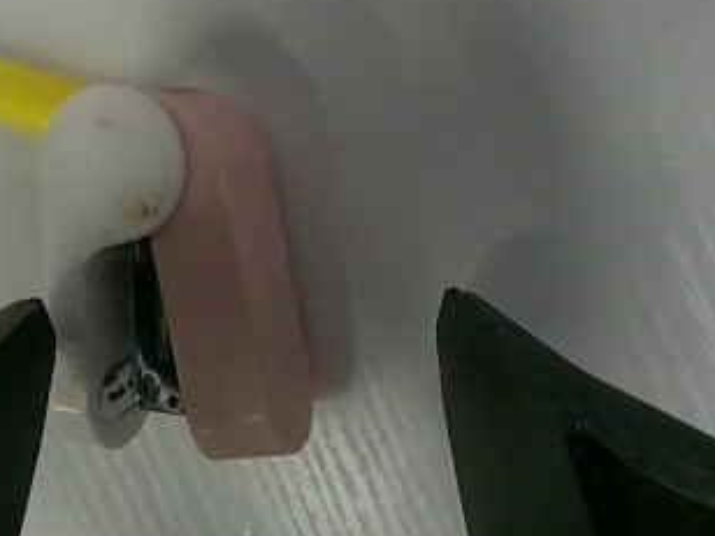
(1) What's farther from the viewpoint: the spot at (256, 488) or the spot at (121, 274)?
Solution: the spot at (256, 488)
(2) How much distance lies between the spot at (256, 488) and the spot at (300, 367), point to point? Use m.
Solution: 0.032 m
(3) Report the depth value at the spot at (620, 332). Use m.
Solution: 0.154 m
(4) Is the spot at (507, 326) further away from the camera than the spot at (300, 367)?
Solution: nope
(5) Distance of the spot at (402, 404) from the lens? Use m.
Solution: 0.167 m
